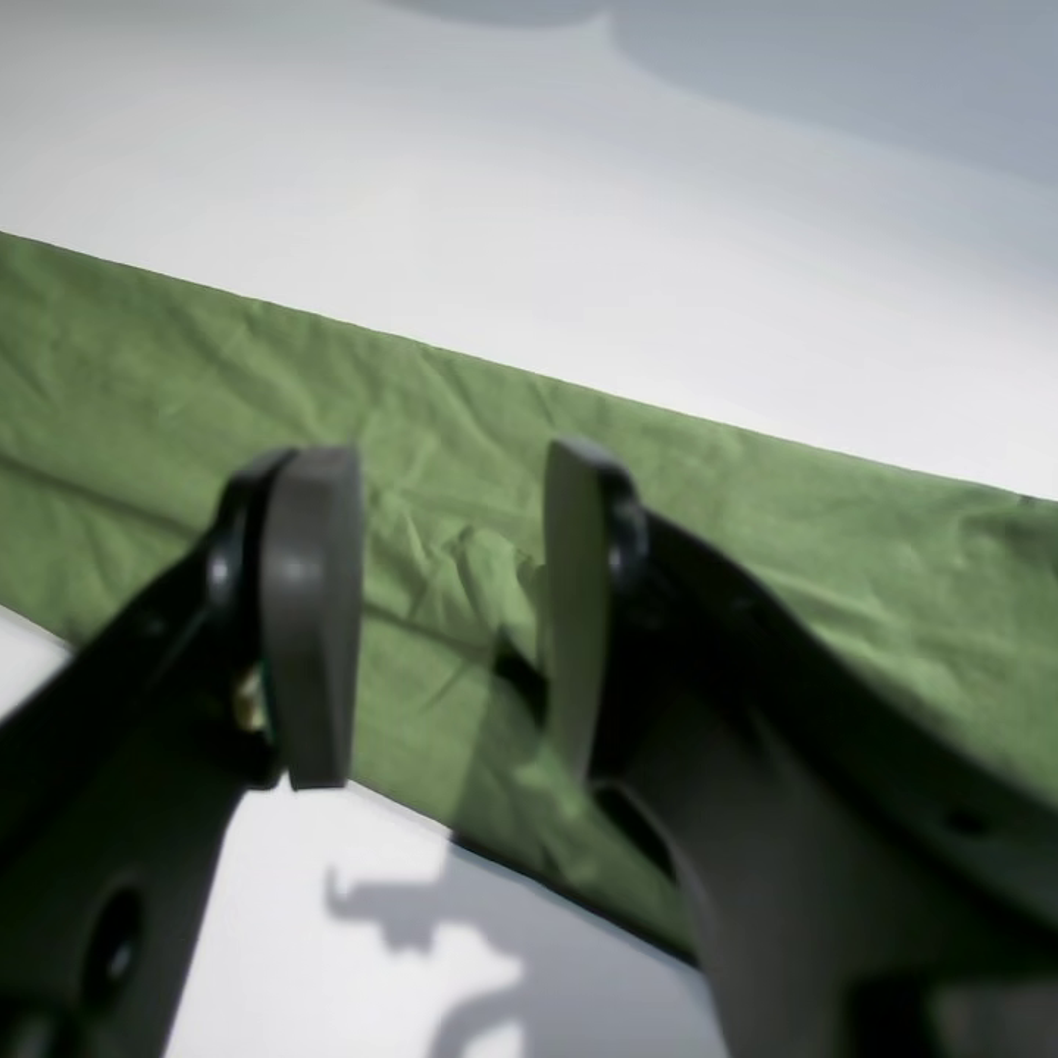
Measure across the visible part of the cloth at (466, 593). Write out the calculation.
Real size: about 18.8 cm
Edges: (413, 809), (522, 371)
Size in pixels = sqrt((522 - 413)^2 + (809 - 371)^2) = 451 px
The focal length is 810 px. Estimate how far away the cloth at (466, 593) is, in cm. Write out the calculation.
Depth = focal length * real size / size in pixels = 810 * 18.8 / 451 = 33.8 cm
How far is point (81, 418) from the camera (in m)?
0.351
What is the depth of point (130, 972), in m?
0.065
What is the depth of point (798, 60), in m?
0.431
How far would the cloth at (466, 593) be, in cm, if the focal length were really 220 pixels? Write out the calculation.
Depth = focal length * real size / size in pixels = 220 * 18.8 / 451 = 9.2 cm
